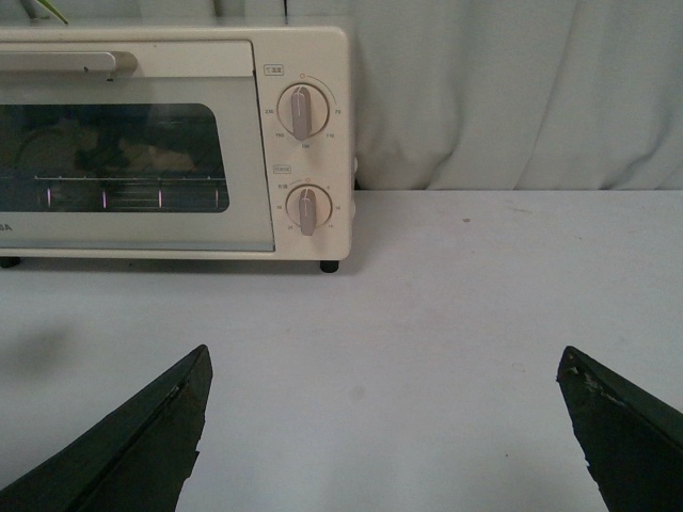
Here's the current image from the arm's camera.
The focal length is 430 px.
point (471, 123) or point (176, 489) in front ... Point (176, 489)
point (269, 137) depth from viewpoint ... 30.6 centimetres
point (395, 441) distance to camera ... 24.9 centimetres
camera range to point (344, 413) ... 26.6 centimetres
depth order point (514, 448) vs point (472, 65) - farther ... Point (472, 65)
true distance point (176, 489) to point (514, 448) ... 21.8 centimetres
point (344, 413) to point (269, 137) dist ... 19.7 centimetres
